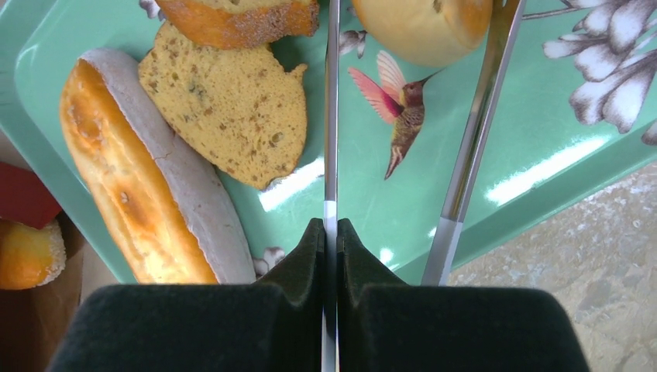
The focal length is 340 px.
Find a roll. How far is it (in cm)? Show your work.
Pixel: (27, 252)
Endpoints: (32, 227), (33, 286)
Span in the image = √((33 - 32)² + (286 - 227)²) = 59 px
True span ≈ 4.3 cm
Distance from the camera = focal length × true span / span in the image = 340 × 4.3 / 59 = 24.8 cm
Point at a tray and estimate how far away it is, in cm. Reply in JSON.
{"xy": [371, 202], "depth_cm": 20.9}
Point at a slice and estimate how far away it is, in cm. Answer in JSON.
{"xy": [232, 124], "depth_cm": 19.1}
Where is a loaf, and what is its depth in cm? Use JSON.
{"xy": [139, 187], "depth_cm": 19.2}
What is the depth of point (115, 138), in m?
0.19
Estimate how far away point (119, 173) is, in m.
0.19
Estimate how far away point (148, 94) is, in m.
0.20
